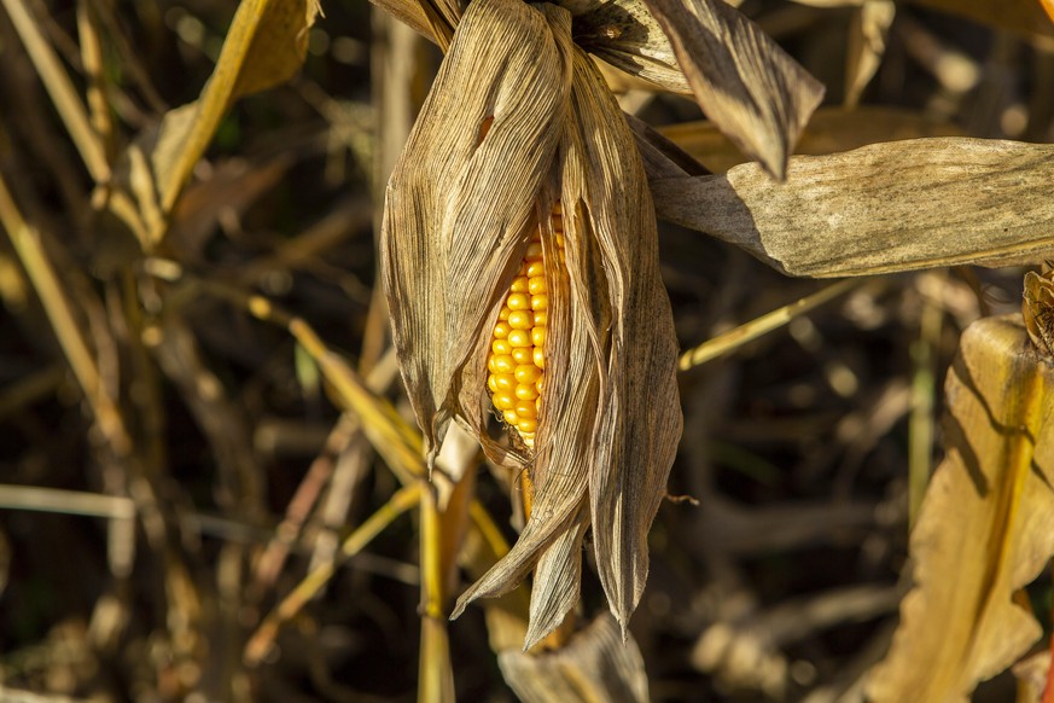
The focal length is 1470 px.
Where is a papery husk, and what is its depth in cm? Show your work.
Pixel: (599, 373)
Edges: (551, 629), (584, 54)
Size in pixels = sqrt((584 - 551)**2 + (629 - 54)**2) = 576 px
True size ~ 18.4 cm
Distance = focal length * true size / size in pixels = 1470 * 18.4 / 576 = 47.0 cm
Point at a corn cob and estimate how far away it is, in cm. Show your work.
Pixel: (523, 341)
Edges: (511, 428), (557, 203)
Size in pixels = sqrt((557 - 511)**2 + (428 - 203)**2) = 230 px
True size ~ 7.4 cm
Distance = focal length * true size / size in pixels = 1470 * 7.4 / 230 = 47.3 cm
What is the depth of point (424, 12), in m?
0.475
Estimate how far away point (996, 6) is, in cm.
64.0
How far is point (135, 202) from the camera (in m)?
0.633
